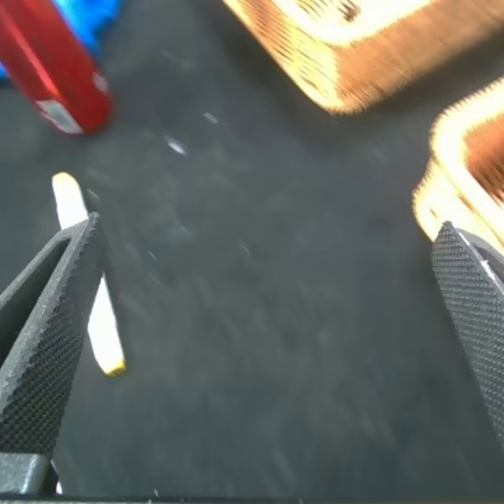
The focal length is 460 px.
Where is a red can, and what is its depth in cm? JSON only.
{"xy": [21, 28], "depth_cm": 28.3}
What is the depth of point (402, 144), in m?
0.31
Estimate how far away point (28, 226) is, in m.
0.35
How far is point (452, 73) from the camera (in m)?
0.32
